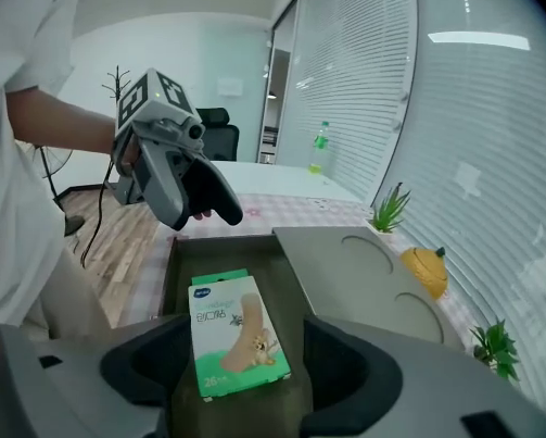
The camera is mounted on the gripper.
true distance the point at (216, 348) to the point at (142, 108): 223 millimeters.
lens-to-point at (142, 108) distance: 109 millimeters.
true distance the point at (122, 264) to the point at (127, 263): 48 millimeters.
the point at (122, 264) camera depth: 938 millimeters.
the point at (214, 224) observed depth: 288 millimeters.
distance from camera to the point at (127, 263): 962 millimeters.
